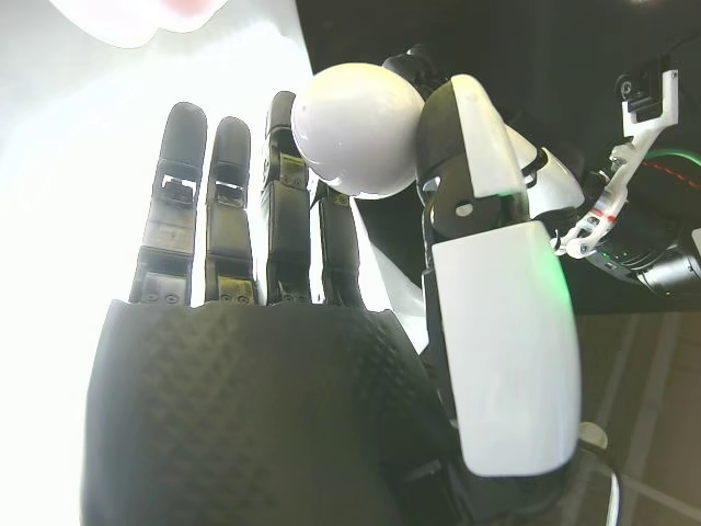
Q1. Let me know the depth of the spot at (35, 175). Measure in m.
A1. 0.255 metres.

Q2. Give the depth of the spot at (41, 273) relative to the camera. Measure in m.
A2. 0.274 metres.

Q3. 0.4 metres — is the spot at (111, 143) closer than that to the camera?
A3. Yes.

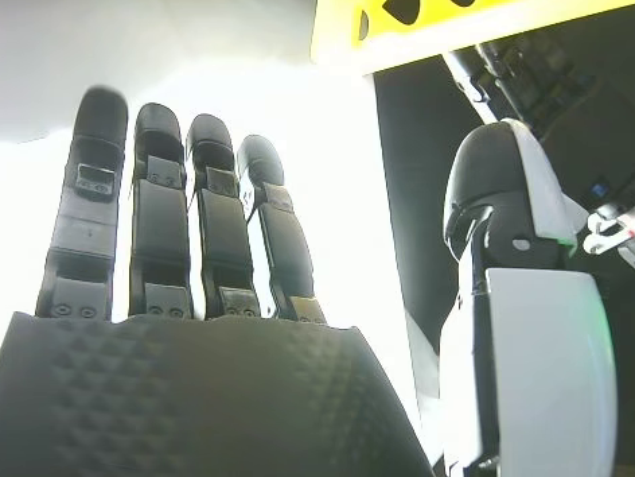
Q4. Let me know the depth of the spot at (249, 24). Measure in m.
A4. 0.483 metres.

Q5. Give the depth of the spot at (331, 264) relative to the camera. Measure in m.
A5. 0.556 metres.

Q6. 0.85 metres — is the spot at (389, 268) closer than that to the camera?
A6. Yes.

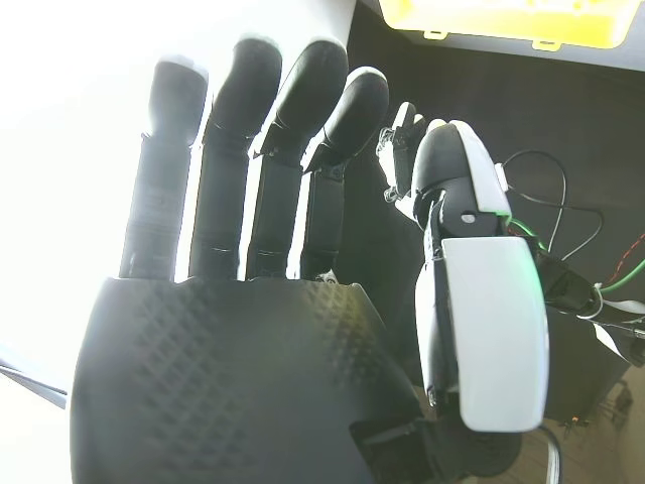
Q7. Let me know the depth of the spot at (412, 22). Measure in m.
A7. 0.392 metres.

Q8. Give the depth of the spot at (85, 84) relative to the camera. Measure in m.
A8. 0.324 metres.

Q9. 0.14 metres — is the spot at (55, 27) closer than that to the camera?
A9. No.

